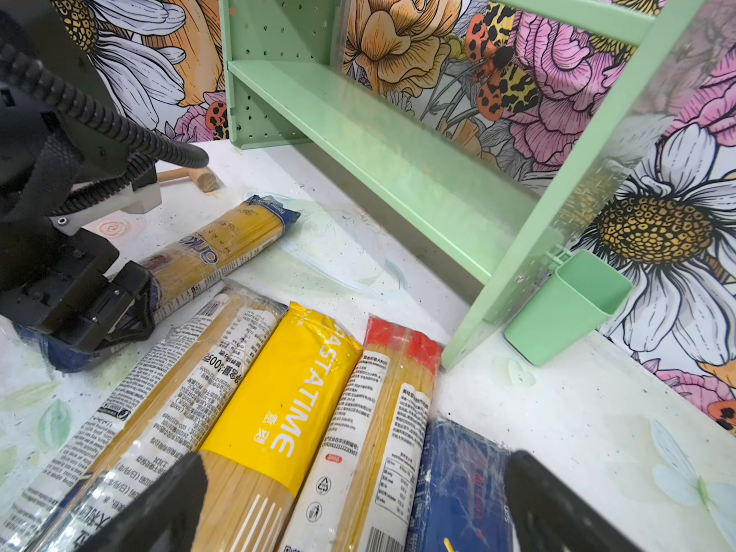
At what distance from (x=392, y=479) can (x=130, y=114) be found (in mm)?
641

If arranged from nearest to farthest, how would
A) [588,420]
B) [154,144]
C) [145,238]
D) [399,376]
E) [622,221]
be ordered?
[154,144], [399,376], [588,420], [145,238], [622,221]

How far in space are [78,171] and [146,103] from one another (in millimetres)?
506

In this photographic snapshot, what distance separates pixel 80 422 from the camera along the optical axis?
219 millimetres

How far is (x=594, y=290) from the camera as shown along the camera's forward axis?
0.360 m

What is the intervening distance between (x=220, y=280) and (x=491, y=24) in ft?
1.616

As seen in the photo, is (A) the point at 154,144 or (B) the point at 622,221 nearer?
(A) the point at 154,144

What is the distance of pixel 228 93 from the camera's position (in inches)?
19.37

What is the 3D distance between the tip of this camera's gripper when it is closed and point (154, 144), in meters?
0.155

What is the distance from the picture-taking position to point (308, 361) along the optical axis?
0.265 m

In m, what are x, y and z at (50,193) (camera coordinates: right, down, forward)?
(-0.144, -0.035, 0.135)

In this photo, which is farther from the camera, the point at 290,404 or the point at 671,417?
the point at 671,417

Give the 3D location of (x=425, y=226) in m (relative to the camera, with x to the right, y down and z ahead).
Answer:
(0.050, -0.040, 0.281)

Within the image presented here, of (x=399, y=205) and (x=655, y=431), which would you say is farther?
(x=655, y=431)

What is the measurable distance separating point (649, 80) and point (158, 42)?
62.0 cm

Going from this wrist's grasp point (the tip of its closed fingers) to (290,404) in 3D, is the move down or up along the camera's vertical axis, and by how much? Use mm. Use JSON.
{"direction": "down", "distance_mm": 39}

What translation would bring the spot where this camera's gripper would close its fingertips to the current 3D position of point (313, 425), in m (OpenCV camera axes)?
(-0.038, 0.053, 0.139)

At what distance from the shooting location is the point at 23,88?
0.107m

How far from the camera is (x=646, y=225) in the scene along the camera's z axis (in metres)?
0.398

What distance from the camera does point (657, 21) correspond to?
0.495 ft

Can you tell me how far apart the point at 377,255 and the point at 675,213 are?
1.150 feet

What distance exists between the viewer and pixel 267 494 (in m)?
0.189

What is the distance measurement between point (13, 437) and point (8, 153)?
0.669 ft

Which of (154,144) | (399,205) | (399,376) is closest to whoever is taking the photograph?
(154,144)

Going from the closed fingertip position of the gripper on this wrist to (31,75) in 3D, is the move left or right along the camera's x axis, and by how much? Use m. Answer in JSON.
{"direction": "left", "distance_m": 0.113}

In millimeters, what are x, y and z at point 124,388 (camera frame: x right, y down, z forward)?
(-177, 76, 214)

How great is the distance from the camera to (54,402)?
0.733 ft
